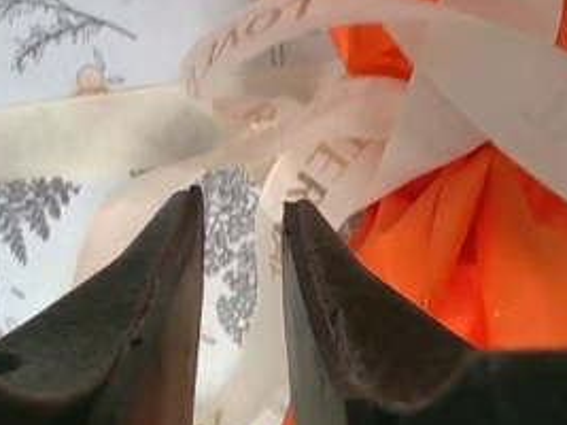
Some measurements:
Measured in 3D, the distance from the spot at (557, 151) to the spot at (219, 171) is 10 centimeters.
The spot at (145, 181) sits 25 centimeters from the camera.
The spot at (258, 98) has a depth from the camera of 24 centimeters.
The spot at (334, 105) has a depth from the camera of 19 centimeters.
The distance from the camera to the spot at (228, 3) is 24 centimeters.
Of the spot at (219, 171) and the spot at (557, 151), the one sitting further away is the spot at (219, 171).
The estimated depth of the spot at (561, 128) from the camera is 17 centimeters.
